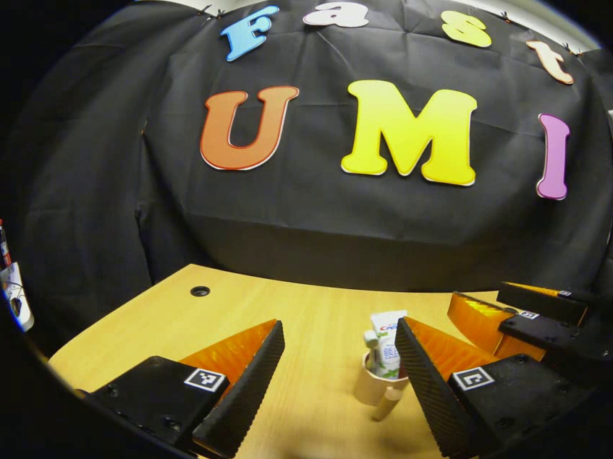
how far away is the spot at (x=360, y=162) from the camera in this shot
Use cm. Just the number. 51
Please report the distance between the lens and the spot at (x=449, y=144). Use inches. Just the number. 18
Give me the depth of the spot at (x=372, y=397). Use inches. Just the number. 8
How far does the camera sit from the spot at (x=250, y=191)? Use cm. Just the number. 57
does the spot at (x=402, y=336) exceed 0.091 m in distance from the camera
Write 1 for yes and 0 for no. 1
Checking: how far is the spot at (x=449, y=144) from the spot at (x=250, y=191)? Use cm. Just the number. 52
